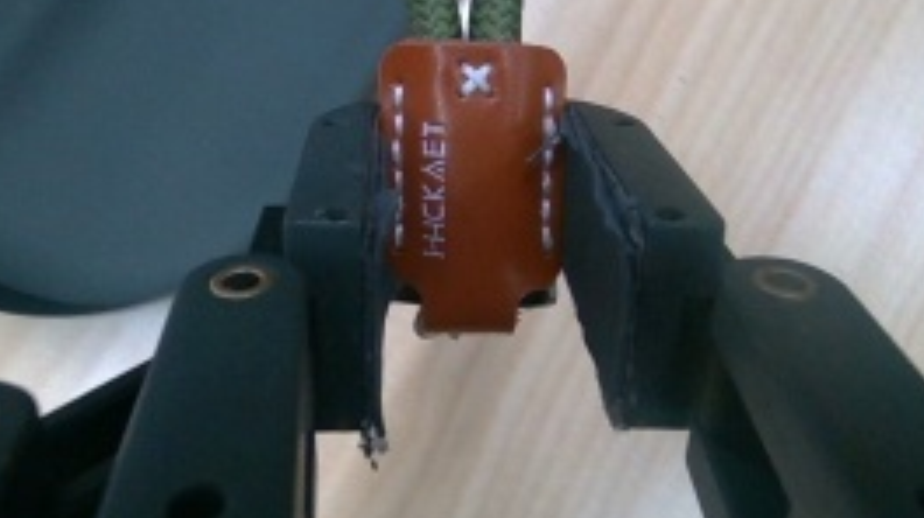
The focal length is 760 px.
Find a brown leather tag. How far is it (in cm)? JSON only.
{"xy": [467, 92], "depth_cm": 9.8}
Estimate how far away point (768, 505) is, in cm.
6.9
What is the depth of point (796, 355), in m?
0.067
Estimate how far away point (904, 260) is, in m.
0.232
